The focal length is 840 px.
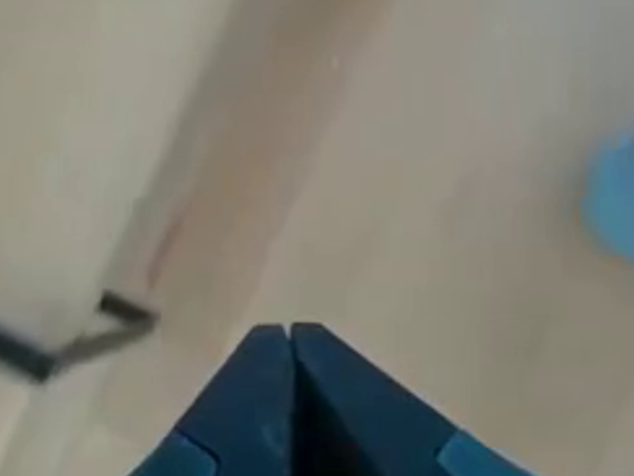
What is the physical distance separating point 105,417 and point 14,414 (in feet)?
0.159

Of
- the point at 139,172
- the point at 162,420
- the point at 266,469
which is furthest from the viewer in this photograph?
the point at 162,420

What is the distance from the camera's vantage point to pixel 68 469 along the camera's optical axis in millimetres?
424

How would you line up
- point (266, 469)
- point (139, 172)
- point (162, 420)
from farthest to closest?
1. point (162, 420)
2. point (139, 172)
3. point (266, 469)

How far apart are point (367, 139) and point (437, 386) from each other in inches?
5.02

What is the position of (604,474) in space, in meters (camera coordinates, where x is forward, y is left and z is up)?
(0.431, -0.136, -0.114)

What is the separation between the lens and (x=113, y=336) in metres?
0.414

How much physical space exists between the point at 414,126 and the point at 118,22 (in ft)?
0.629

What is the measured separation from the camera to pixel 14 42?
278mm

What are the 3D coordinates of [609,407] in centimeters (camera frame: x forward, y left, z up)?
(43.1, -13.9, -8.2)

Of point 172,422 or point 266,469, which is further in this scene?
point 172,422

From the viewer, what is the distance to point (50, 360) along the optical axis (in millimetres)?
245

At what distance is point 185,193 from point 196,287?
4.8cm

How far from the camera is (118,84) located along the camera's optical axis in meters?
0.278

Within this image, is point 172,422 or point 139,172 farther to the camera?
point 172,422

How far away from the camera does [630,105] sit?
43.4 centimetres

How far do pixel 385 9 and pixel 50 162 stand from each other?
0.218 metres

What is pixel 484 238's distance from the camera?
1.415 feet

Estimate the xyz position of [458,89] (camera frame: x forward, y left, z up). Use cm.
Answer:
(43.2, -6.9, 7.4)

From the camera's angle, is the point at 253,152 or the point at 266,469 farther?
the point at 253,152

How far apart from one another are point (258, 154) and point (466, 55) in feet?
0.377

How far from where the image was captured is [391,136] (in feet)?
1.413

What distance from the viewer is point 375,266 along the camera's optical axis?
0.430 metres
